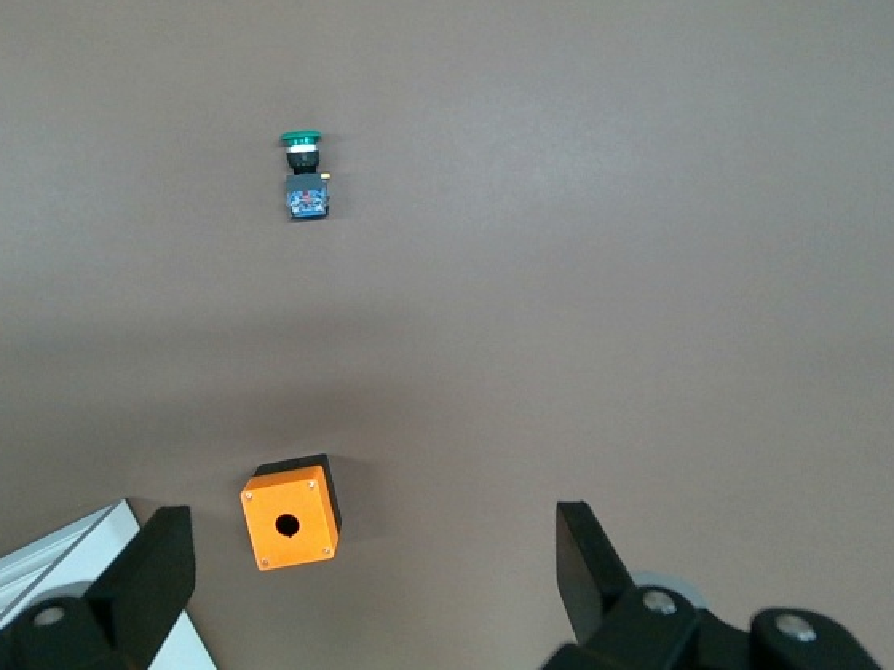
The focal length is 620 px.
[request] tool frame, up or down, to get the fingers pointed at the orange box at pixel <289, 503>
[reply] down
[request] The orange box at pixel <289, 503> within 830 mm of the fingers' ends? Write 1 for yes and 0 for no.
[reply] 1
